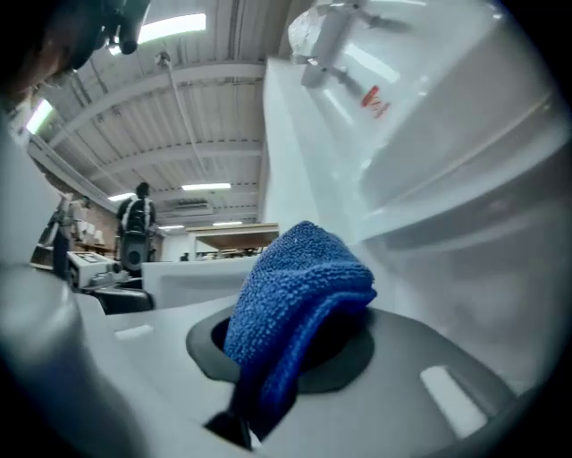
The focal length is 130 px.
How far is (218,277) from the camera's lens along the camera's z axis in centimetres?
14.4

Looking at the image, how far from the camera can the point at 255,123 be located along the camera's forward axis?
6.811 feet

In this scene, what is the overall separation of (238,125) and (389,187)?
9.086ft

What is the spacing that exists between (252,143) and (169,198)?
250.5cm

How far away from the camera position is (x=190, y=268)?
5.34 inches

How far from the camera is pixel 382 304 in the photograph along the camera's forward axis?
13.1cm

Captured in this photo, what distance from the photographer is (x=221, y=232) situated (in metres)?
1.058

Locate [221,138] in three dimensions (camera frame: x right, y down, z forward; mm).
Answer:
(-1261, -1647, 2169)

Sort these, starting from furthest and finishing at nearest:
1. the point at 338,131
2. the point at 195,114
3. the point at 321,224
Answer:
the point at 195,114 > the point at 321,224 > the point at 338,131

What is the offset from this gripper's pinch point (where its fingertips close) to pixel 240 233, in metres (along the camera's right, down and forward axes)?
(-0.386, 0.014, 0.996)

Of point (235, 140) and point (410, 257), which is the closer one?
point (410, 257)

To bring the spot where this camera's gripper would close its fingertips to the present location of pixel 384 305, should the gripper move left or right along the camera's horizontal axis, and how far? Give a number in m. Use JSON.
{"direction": "right", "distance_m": 0.126}

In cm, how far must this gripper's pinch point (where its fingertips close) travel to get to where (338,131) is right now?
22.1

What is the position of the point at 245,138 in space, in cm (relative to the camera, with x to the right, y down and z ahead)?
(-82.1, -168.5, 231.2)

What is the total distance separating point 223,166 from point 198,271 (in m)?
3.145

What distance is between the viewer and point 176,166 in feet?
7.413

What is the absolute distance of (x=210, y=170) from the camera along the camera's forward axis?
2.658 m

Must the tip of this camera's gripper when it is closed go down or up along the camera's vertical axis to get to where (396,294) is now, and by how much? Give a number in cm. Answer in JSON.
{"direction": "down", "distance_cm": 3.2}

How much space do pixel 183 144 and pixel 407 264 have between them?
10.506ft

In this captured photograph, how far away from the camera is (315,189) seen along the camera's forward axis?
1.144 ft

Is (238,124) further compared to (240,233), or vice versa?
(238,124)

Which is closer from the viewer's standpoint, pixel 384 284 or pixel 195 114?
pixel 384 284

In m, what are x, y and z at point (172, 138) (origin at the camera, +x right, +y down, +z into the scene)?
(-2.066, -1.564, 1.754)

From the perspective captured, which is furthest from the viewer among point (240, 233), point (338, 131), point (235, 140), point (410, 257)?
point (235, 140)

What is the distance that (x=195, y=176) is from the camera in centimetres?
269.3

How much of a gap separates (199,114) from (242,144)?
960 mm

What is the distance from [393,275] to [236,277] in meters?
0.185
